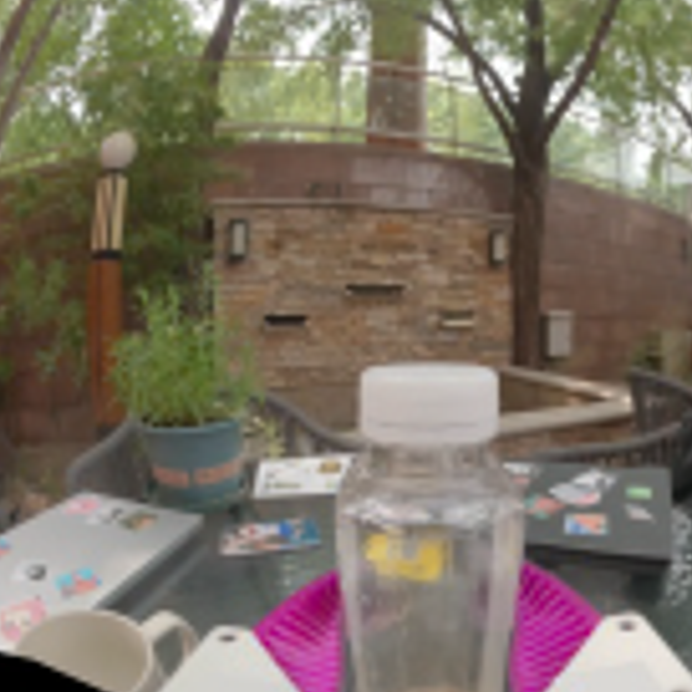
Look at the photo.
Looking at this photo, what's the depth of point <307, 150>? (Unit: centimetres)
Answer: Approximately 317cm
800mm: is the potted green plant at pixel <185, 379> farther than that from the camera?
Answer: No
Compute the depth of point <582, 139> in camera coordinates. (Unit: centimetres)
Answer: Approximately 346cm
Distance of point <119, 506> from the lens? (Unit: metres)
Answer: Approximately 0.48m
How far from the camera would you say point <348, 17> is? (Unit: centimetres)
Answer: Approximately 310cm
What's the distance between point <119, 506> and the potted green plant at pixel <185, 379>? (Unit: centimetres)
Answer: Approximately 18cm
